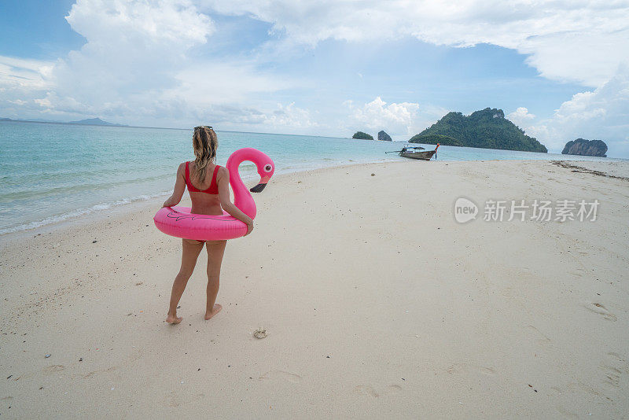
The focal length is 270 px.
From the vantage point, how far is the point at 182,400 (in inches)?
88.0

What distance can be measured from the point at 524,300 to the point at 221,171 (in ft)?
13.4

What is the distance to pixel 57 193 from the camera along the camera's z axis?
9578mm

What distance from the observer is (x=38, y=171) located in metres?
12.8

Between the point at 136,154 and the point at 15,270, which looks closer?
the point at 15,270

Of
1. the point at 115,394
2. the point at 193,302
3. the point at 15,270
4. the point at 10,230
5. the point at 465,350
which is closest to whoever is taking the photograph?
the point at 115,394

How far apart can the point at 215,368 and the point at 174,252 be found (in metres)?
2.86

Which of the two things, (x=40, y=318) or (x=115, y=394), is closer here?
(x=115, y=394)

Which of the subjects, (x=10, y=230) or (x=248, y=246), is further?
(x=10, y=230)

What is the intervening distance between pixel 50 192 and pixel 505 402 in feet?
44.1

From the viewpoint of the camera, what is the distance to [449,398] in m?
2.27

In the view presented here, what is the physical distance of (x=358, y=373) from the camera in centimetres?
247

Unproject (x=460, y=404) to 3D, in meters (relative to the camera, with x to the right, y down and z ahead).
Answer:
(1.21, 1.61, 2.22)

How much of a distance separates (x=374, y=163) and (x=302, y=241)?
18748mm

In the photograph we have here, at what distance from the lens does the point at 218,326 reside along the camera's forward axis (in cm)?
304

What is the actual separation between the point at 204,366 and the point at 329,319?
139 cm

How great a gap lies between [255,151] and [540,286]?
4.35 m

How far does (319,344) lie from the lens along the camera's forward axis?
2.80m

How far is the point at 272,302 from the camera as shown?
348cm

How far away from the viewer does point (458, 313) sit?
3270 mm

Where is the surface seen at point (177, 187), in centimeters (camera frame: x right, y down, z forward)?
(-135, -22, 264)

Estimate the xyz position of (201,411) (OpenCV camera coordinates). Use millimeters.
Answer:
(-904, 1617, 2146)

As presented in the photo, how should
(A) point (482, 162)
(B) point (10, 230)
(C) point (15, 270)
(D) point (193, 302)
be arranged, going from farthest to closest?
1. (A) point (482, 162)
2. (B) point (10, 230)
3. (C) point (15, 270)
4. (D) point (193, 302)
